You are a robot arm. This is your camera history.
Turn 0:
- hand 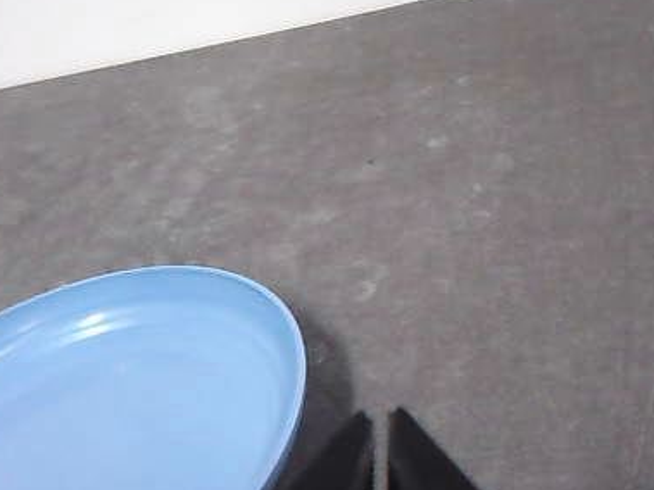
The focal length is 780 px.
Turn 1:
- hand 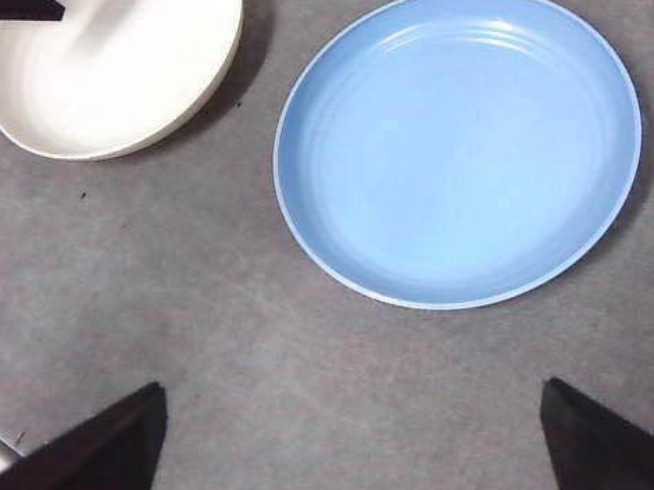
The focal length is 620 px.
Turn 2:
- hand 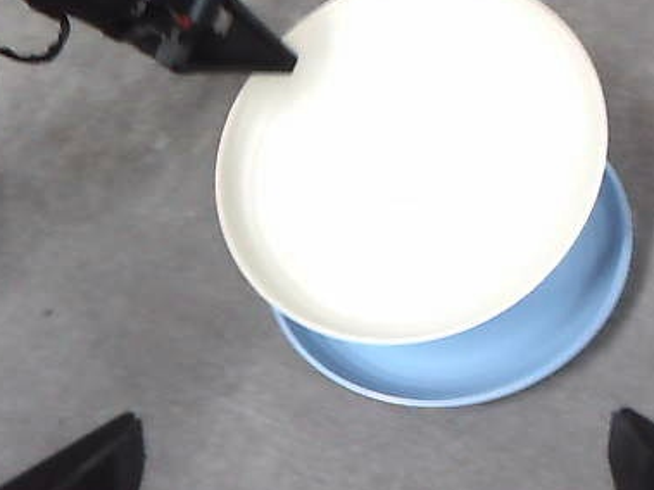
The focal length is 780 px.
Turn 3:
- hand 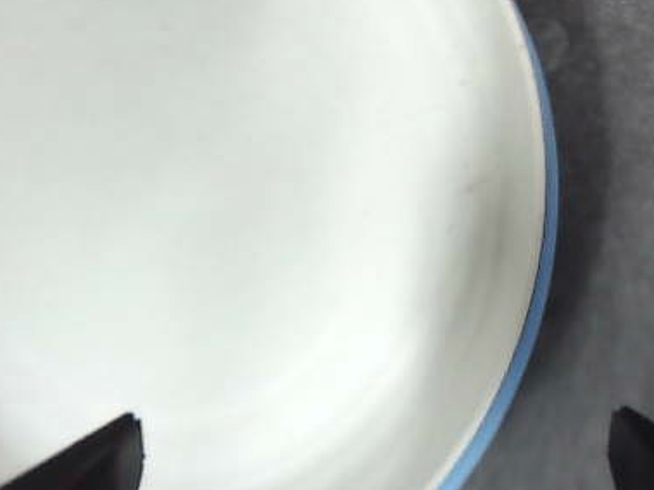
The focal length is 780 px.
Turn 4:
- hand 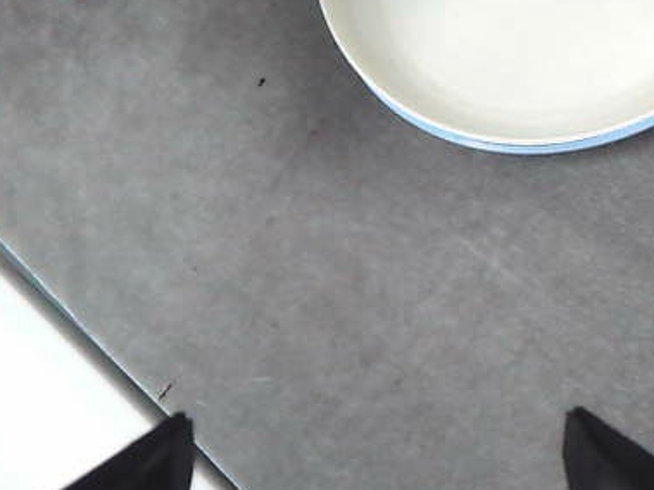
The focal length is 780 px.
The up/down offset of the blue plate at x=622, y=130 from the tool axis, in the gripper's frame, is 5 mm up.
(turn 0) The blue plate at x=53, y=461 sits 229 mm from the gripper's fingertips.
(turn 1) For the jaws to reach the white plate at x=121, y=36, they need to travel 168 mm to the left, 52 mm up and 376 mm forward.
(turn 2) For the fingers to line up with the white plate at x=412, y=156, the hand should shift 19 mm to the right.
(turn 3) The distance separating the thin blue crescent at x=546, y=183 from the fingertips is 72 mm.
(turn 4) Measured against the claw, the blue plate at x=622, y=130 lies right.
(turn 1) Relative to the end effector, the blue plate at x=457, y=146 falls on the right.
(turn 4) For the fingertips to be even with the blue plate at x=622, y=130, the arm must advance 198 mm.
